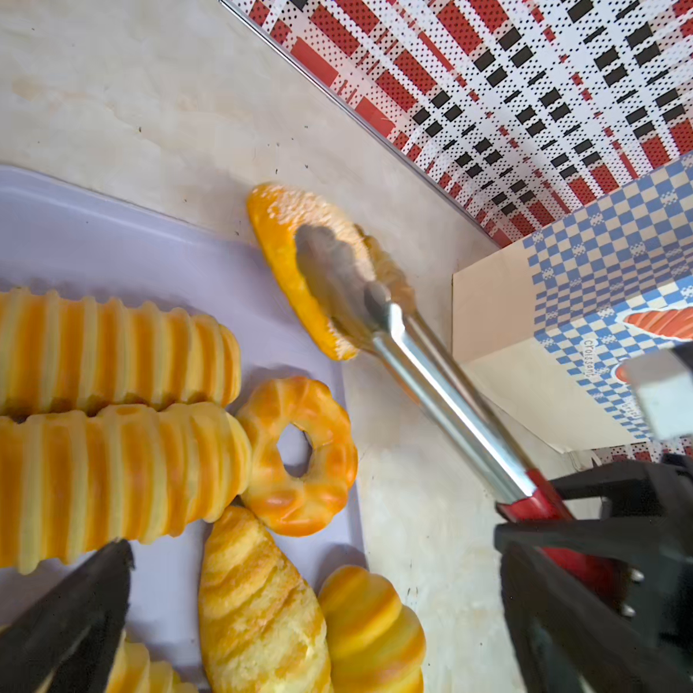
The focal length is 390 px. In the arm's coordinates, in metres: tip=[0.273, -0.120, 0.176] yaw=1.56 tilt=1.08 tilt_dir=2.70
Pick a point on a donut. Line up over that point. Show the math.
Donut: at (294, 503)
Where the gripper would land: (120, 558)
Offset right in the picture ~ 0.095 m
Offset up in the picture ~ 0.028 m
Picture right, in the arm's axes = (cos(yaw), sin(yaw)) = (cos(1.56), sin(1.56)) = (0.011, 1.000)
Picture up, in the arm's axes = (-sin(yaw), cos(yaw)) = (-1.000, 0.011)
Move = offset right * picture right + offset up * picture up = 0.095 * (0.011, 1.000) + 0.028 * (-1.000, 0.011) = (-0.027, 0.095) m
New position = tip + move = (0.273, -0.120) + (-0.027, 0.095) = (0.246, -0.025) m
Length of the move = sqrt((-0.027)**2 + 0.095**2) = 0.099 m
Lined up before moving (within 0.02 m)? 0.099 >= 0.02, so no
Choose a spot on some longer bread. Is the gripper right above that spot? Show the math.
Longer bread: at (263, 629)
Where the gripper would land: (120, 558)
Offset right in the picture ~ 0.066 m
Offset up in the picture ~ -0.032 m
Picture right, in the arm's axes = (cos(yaw), sin(yaw)) = (cos(1.56), sin(1.56)) = (0.011, 1.000)
Picture up, in the arm's axes = (-sin(yaw), cos(yaw)) = (-1.000, 0.011)
Move = offset right * picture right + offset up * picture up = 0.066 * (0.011, 1.000) + (-0.032) * (-1.000, 0.011) = (0.033, 0.066) m
New position = tip + move = (0.273, -0.120) + (0.033, 0.066) = (0.306, -0.054) m
Length of the move = sqrt(0.033**2 + 0.066**2) = 0.074 m
Lined up (within 0.02 m)? 0.074 >= 0.02, so no
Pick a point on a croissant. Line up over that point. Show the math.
Croissant: at (13, 494)
Where the gripper would land: (120, 558)
Offset right in the picture ~ -0.057 m
Offset up in the picture ~ 0.021 m
Picture right, in the arm's axes = (cos(yaw), sin(yaw)) = (cos(1.56), sin(1.56)) = (0.011, 1.000)
Picture up, in the arm's axes = (-sin(yaw), cos(yaw)) = (-1.000, 0.011)
Move = offset right * picture right + offset up * picture up = -0.057 * (0.011, 1.000) + 0.021 * (-1.000, 0.011) = (-0.022, -0.057) m
New position = tip + move = (0.273, -0.120) + (-0.022, -0.057) = (0.251, -0.177) m
Length of the move = sqrt((-0.022)**2 + (-0.057)**2) = 0.061 m
Lined up before moving (within 0.02 m)? 0.061 >= 0.02, so no
